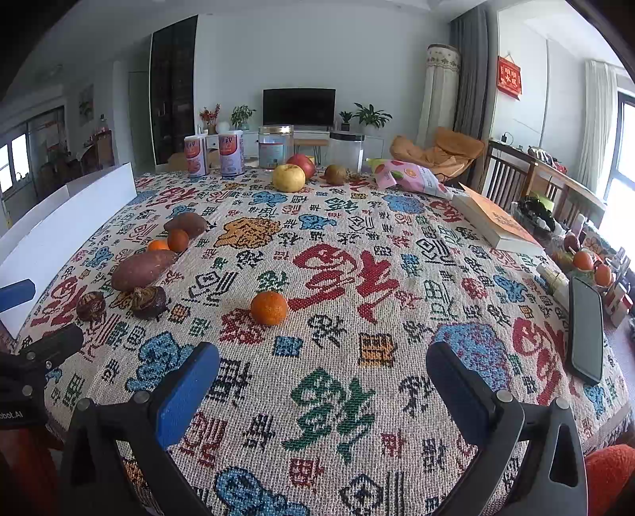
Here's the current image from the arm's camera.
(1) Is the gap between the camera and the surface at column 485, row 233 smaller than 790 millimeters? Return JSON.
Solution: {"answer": true}
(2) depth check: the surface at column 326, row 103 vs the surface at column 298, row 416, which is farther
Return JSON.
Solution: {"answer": "surface at column 326, row 103"}
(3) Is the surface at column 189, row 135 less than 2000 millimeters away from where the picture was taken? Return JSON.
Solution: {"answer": false}
